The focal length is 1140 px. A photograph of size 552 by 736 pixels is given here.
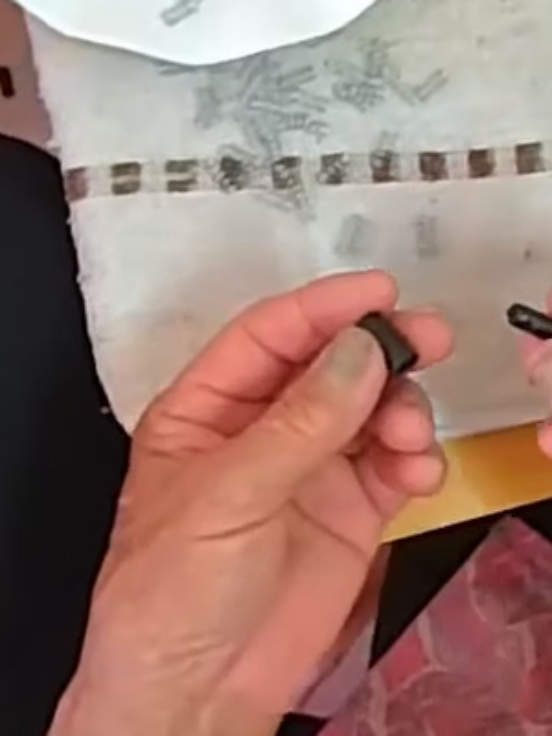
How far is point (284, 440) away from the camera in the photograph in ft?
1.021

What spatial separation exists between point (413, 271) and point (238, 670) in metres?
0.147

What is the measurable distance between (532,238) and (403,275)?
0.153 feet

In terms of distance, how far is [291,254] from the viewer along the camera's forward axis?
0.387m

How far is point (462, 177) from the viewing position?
0.391m

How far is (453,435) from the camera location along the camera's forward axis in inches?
15.48

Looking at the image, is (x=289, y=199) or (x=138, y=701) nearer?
(x=138, y=701)

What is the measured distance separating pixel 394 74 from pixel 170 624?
0.200m

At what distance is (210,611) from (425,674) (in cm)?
17.9

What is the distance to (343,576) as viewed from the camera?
345 millimetres

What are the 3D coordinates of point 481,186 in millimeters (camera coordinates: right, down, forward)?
(71, -63, 391)

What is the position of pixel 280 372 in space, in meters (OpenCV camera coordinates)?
(0.001, 0.001, 0.334)

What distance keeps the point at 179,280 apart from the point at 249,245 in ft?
0.087

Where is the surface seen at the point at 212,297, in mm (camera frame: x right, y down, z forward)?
(-21, -24, 385)

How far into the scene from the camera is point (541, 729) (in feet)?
1.503

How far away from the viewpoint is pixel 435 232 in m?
0.389

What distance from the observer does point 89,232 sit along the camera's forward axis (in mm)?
385

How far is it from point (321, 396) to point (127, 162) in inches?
4.78

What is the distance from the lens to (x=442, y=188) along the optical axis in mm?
390
